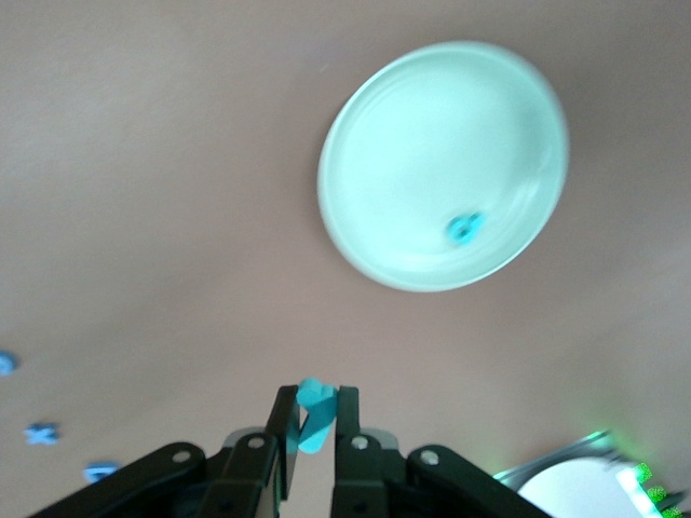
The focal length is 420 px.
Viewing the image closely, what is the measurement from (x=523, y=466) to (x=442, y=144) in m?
0.44

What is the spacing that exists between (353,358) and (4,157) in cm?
34.7

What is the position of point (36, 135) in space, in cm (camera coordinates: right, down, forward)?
(-23.8, -9.6, 31.5)

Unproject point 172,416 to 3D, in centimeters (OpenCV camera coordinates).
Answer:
(-19.1, 16.9, 45.1)

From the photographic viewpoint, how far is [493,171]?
35.3 cm

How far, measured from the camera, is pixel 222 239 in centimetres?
36.5

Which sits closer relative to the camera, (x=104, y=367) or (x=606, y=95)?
(x=606, y=95)

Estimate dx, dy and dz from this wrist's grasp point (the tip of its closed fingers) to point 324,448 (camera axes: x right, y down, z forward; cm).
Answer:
(-1.7, 16.4, 33.1)

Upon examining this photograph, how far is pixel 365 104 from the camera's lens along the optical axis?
31.5 centimetres

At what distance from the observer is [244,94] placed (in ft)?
1.03

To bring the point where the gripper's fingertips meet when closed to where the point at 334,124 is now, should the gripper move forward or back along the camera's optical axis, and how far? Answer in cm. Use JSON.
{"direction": "forward", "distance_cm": 14.2}

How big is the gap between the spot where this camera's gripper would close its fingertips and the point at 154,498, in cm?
7.5

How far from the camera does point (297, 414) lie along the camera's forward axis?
0.490 feet

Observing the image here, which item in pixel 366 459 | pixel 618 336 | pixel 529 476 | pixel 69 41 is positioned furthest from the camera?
pixel 529 476

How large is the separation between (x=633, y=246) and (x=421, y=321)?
0.22m

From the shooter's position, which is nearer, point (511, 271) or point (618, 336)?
point (511, 271)

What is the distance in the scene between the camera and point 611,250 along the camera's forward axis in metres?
0.40

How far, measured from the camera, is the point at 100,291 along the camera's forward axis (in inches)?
14.89

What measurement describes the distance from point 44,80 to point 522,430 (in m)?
0.59

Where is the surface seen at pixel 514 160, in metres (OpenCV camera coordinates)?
(0.140, -0.084, 0.349)

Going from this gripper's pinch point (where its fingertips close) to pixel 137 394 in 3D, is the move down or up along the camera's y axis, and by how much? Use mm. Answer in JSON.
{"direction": "down", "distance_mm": 80}

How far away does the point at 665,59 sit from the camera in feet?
1.08

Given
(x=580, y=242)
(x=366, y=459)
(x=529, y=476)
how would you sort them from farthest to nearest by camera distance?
1. (x=529, y=476)
2. (x=580, y=242)
3. (x=366, y=459)

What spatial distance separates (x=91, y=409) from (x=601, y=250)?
0.55 meters

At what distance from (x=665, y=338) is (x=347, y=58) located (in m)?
0.45

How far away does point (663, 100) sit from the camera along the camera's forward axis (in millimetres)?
343
